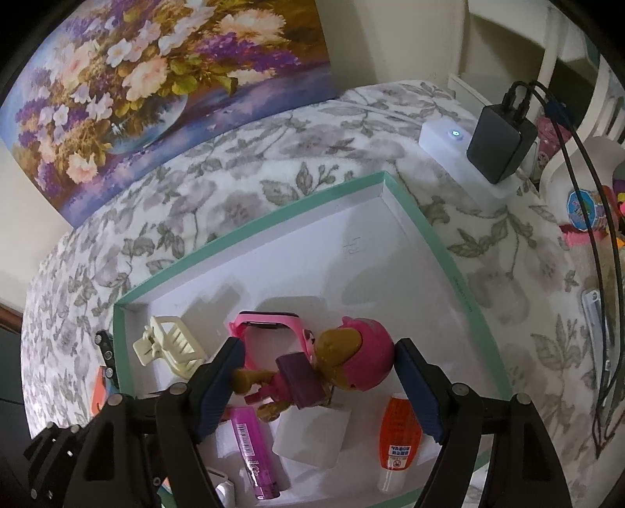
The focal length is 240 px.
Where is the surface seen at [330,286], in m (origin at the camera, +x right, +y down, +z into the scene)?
(0.010, 0.008, 0.182)

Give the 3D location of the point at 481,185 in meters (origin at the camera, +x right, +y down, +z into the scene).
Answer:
(0.152, -0.083, 0.172)

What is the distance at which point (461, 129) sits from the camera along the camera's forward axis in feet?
0.62

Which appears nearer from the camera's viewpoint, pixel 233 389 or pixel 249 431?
pixel 233 389

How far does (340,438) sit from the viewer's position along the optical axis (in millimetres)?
120

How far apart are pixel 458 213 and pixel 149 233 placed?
34.4 cm

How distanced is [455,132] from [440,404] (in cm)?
24.9

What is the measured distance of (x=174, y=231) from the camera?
0.23 metres

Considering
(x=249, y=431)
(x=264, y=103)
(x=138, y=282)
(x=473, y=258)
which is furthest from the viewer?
(x=264, y=103)

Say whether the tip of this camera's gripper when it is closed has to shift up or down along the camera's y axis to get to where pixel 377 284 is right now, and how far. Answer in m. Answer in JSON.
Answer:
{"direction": "up", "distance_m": 0.030}

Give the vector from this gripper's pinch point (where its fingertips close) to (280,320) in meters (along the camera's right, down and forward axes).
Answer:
(-0.025, -0.006, 0.028)

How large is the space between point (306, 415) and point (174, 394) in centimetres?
8.4

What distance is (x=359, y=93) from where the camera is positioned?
28.1cm

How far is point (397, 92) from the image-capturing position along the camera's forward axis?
0.896 ft

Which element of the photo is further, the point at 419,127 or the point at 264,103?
the point at 264,103

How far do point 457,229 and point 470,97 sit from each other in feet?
1.10

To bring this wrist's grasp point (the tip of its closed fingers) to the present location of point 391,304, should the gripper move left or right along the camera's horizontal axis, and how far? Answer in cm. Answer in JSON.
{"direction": "right", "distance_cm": 5.3}

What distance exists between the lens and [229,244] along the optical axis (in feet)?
0.62

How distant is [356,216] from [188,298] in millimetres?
169

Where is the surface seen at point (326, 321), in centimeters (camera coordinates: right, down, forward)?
(0.7, 3.3, 17.3)

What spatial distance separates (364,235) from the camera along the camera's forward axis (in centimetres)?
19.2

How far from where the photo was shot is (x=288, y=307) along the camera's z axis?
0.18m

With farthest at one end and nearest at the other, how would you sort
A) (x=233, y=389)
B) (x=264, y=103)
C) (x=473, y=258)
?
(x=264, y=103) > (x=473, y=258) > (x=233, y=389)

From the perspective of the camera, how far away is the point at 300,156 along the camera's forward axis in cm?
24.0

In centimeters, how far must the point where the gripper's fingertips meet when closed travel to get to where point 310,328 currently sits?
4.4

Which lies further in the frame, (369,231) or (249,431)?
(369,231)

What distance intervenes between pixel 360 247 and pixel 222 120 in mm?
278
